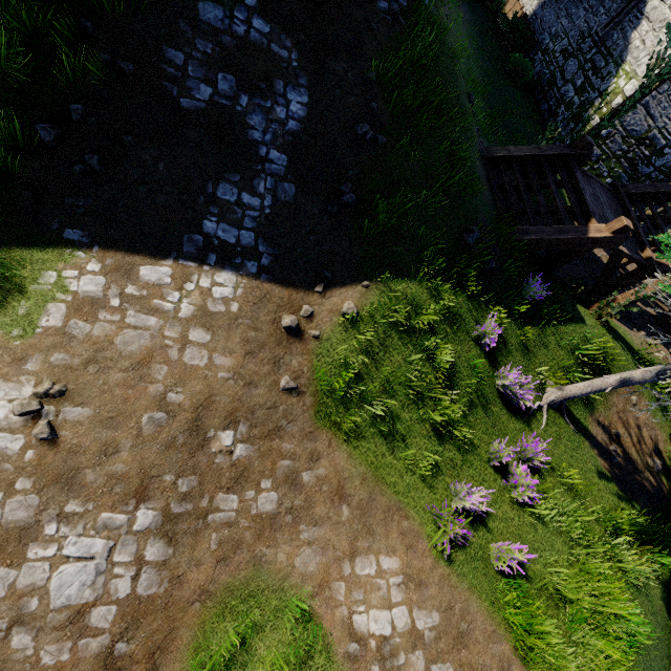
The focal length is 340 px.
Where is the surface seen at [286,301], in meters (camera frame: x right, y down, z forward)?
(-0.85, -0.59, 5.84)

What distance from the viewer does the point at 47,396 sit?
4.07m

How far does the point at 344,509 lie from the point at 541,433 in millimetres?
5161

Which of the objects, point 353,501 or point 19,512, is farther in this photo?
point 353,501

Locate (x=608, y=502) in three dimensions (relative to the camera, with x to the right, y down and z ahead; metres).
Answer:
(6.23, 3.81, 7.65)

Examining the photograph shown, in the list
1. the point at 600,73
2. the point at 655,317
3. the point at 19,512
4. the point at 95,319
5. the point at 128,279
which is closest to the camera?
the point at 19,512

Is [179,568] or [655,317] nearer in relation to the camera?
[179,568]

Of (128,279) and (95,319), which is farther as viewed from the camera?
(128,279)

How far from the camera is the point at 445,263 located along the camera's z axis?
649cm

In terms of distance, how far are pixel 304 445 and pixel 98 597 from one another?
2.93m

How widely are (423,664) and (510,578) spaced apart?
79.7 inches

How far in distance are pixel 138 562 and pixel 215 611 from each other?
45.8 inches

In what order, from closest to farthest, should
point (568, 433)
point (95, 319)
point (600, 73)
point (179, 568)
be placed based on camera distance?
point (179, 568) < point (95, 319) < point (568, 433) < point (600, 73)

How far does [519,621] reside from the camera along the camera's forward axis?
4.96 meters

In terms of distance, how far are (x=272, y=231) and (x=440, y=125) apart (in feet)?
15.7

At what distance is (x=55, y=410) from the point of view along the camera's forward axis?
4.08 metres

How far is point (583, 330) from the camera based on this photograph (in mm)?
8711

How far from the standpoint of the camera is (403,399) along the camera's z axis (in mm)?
6195

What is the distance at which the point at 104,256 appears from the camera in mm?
4797

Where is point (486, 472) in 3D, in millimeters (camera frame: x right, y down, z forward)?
(2907, 2625, 6438)

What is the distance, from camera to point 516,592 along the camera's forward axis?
16.9 ft

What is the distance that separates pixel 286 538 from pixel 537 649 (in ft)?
13.0

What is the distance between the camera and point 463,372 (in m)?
6.83
